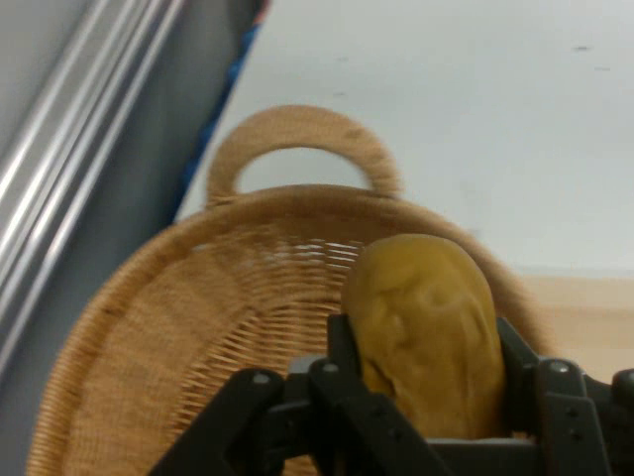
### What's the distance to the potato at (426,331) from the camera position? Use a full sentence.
Along the camera's viewing axis, the potato at (426,331) is 151mm out.

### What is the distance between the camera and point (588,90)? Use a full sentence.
Point (588,90) is at a depth of 433mm.

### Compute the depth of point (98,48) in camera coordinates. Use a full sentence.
Relative to the camera, point (98,48) sits at a depth of 579mm.

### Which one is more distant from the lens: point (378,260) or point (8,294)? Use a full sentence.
Depth comparison of point (378,260) and point (8,294): the farther is point (8,294).

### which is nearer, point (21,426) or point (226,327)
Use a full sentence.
Looking at point (21,426) and point (226,327), the camera sits closer to point (226,327).

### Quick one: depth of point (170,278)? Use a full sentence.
Looking through the camera, point (170,278) is about 357mm away.

